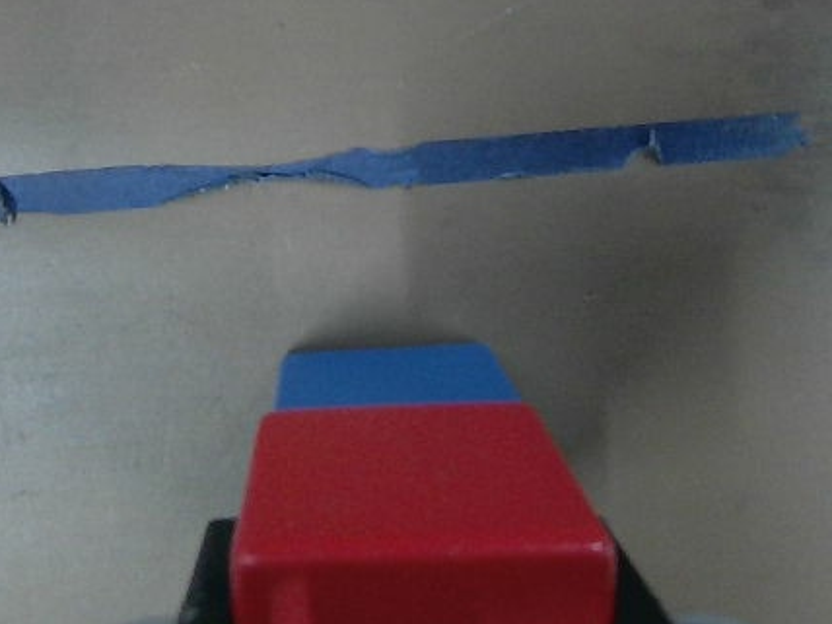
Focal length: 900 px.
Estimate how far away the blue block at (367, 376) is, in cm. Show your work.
Real size ≈ 4.9 cm
Endpoints: (279, 380), (505, 371)
Size in the image = sqrt((505 - 279)^2 + (380 - 371)^2) = 226 px
Depth = focal length * real size / size in the image = 900 * 4.9 / 226 = 19.5 cm
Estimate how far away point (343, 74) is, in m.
0.204
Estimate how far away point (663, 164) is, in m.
0.209
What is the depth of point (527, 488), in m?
0.128
